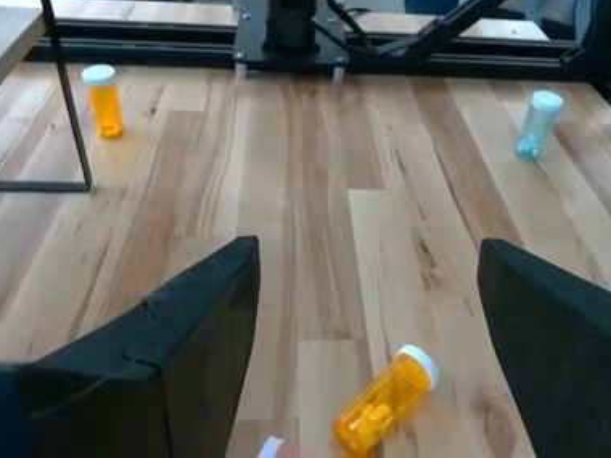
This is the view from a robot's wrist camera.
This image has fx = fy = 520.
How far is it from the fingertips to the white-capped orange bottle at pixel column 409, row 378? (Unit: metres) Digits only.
0.206

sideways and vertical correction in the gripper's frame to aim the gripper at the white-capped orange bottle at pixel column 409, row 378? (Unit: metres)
right: 0.033 / down: 0.151

